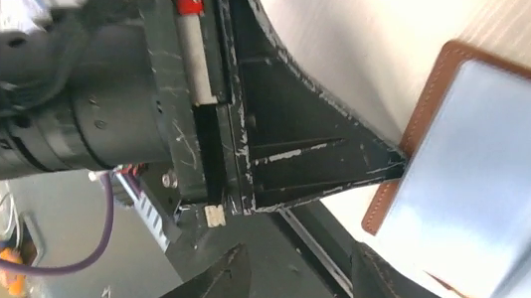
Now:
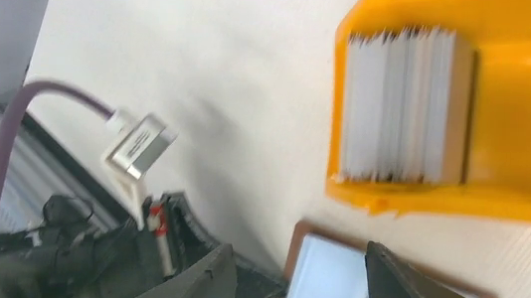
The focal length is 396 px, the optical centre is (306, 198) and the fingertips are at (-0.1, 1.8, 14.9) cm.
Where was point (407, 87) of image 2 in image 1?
out of view
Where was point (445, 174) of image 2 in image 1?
out of view
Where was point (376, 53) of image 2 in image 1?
out of view
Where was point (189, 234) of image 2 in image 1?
[248, 27]
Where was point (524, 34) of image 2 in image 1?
out of view
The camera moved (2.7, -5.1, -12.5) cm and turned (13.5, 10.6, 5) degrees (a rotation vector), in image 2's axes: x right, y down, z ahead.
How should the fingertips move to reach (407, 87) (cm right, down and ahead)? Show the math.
Match in image 1: out of view, so can't triangulate
Depth: about 23.1 cm
Right of the camera = (x - centre x) * depth / focal length = (407 - 306) * 23.1 / 396 = 5.9 cm
Down from the camera = (y - centre y) * depth / focal length = (87 - 198) * 23.1 / 396 = -6.5 cm
Offset = (right, down, depth) - fingertips = (5.9, -6.5, 23.1) - (-0.1, 1.8, 14.9) = (6.0, -8.3, 8.2) cm
Between the fingers? no
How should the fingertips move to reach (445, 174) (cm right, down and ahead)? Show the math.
Match in image 1: out of view, so can't triangulate
Depth: about 23.3 cm
Right of the camera = (x - centre x) * depth / focal length = (445 - 306) * 23.3 / 396 = 8.2 cm
Down from the camera = (y - centre y) * depth / focal length = (174 - 198) * 23.3 / 396 = -1.4 cm
Offset = (right, down, depth) - fingertips = (8.2, -1.4, 23.3) - (-0.1, 1.8, 14.9) = (8.3, -3.2, 8.4) cm
Between the fingers? no
